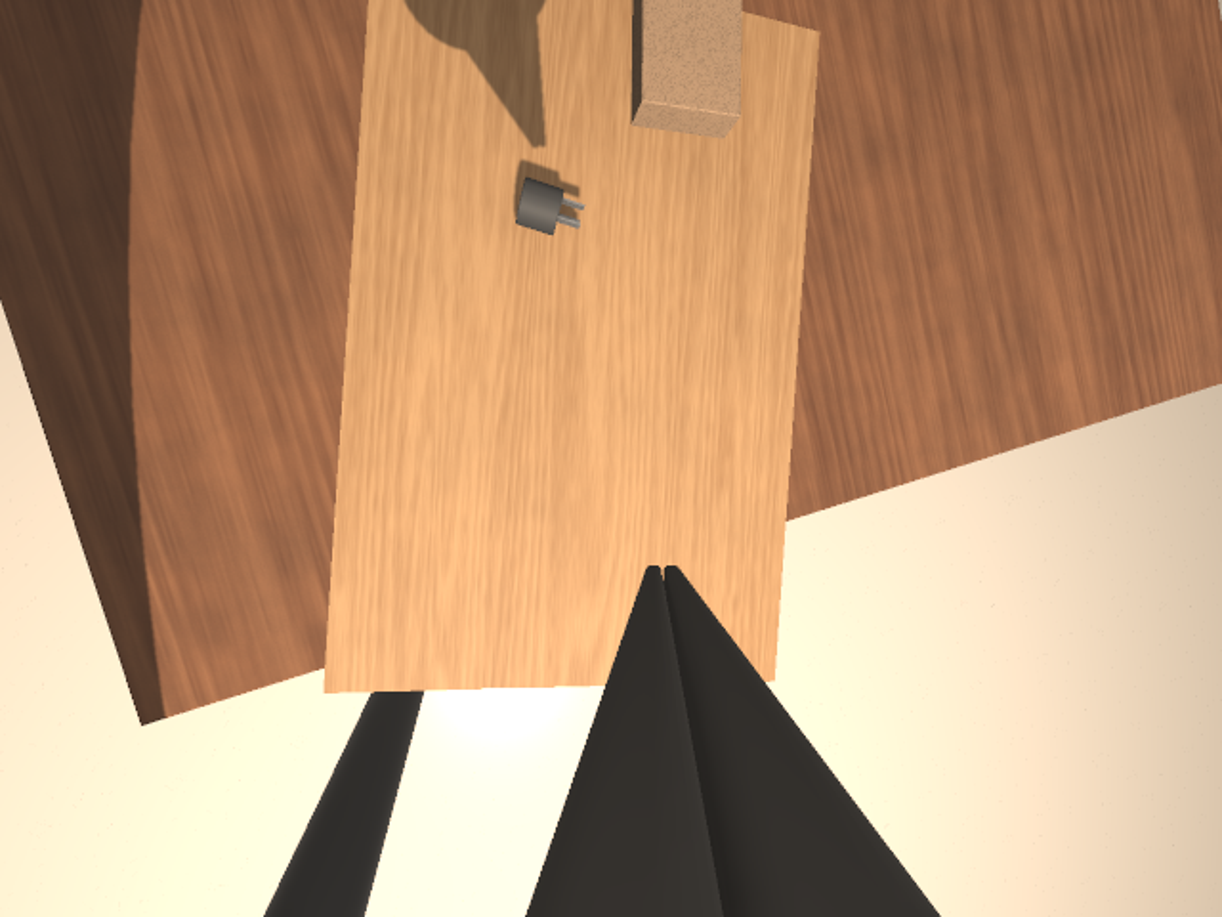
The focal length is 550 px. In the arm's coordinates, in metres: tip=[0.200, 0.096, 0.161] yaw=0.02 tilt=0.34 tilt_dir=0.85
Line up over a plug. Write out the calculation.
Plug: pixel (545, 207)
Going straight down, the gripper lands at: (550, 498)
Gap right in the image: about -0.004 m
Gap up in the image: about 0.189 m
Image right, in the arm's axes = (cos(yaw), sin(yaw)) = (cos(0.02), sin(0.02)) = (1.000, 0.020)
Image up, in the arm's axes = (-sin(yaw), cos(yaw)) = (-0.020, 1.000)
Move = gap right * image right + gap up * image up = -0.004 * (1.000, 0.020) + 0.189 * (-0.020, 1.000) = (-0.008, 0.189) m
New position = tip + move = (0.200, 0.096) + (-0.008, 0.189) = (0.192, 0.285) m
Length of the move = sqrt((-0.008)^2 + 0.189^2) = 0.189 m
Lined up before moving (within 0.02 m)? 0.189 >= 0.02, so no
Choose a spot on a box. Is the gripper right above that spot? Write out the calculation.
Box: pixel (686, 65)
Going straight down, the gripper lands at: (550, 498)
Gap right in the image: about 0.093 m
Gap up in the image: about 0.290 m
Image right, in the arm's axes = (cos(yaw), sin(yaw)) = (cos(0.02), sin(0.02)) = (1.000, 0.020)
Image up, in the arm's axes = (-sin(yaw), cos(yaw)) = (-0.020, 1.000)
Move = gap right * image right + gap up * image up = 0.093 * (1.000, 0.020) + 0.290 * (-0.020, 1.000) = (0.087, 0.292) m
New position = tip + move = (0.200, 0.096) + (0.087, 0.292) = (0.287, 0.388) m
Length of the move = sqrt(0.087^2 + 0.292^2) = 0.305 m
Lined up (within 0.02 m)? 0.305 >= 0.02, so no
